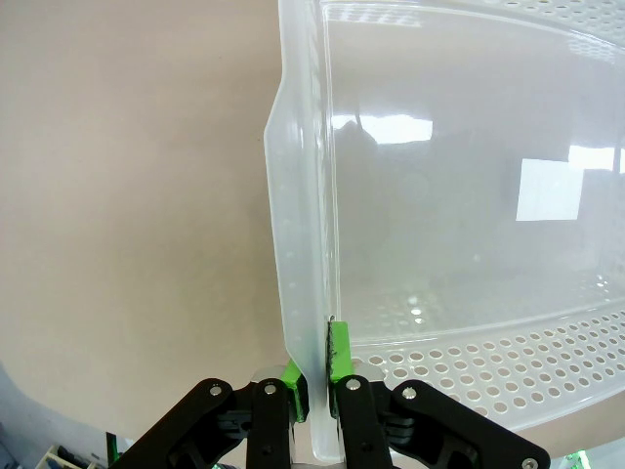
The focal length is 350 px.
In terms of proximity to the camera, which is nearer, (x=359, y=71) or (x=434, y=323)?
(x=359, y=71)

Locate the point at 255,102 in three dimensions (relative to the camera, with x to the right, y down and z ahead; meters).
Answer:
(-0.031, -0.076, 0.185)

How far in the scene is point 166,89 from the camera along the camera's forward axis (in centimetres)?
18.6

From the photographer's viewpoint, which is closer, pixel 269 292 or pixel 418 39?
pixel 418 39

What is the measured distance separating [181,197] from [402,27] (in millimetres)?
164

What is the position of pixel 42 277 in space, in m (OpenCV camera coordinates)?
(-0.242, 0.034, 0.252)

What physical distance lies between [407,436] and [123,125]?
22.5 centimetres

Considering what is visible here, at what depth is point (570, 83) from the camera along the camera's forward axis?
165 mm

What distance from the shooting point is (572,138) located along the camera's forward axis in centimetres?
17.7

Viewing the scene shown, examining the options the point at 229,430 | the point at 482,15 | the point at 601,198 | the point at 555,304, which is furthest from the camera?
the point at 555,304

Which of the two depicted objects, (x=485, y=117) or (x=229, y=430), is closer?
(x=229, y=430)

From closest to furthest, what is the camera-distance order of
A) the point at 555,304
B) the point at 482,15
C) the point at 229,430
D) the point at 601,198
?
the point at 229,430
the point at 482,15
the point at 601,198
the point at 555,304

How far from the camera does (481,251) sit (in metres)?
0.206

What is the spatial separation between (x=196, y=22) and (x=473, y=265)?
0.224 m

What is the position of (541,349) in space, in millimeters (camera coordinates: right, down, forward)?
(150, 71, 189)

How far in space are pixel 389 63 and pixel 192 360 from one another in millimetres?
248

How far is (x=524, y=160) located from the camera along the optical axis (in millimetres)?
183

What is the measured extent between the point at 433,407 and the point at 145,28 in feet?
0.782

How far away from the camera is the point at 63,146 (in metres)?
0.206

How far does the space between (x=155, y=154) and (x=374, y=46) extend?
0.144m

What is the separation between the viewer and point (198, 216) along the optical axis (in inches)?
8.39

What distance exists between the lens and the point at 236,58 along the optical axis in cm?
17.7

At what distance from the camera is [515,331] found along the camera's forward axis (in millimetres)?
214
